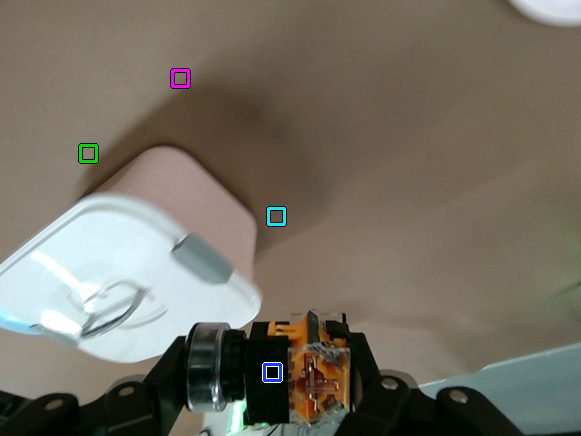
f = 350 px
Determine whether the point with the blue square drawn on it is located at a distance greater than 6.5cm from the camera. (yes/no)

yes

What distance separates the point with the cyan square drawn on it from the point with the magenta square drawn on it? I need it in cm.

22.6cm

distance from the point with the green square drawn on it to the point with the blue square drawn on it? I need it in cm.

45.1cm

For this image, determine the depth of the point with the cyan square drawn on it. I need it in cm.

52.1cm

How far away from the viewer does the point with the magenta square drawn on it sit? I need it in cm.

39.0cm

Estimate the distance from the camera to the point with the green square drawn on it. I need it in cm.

46.9cm

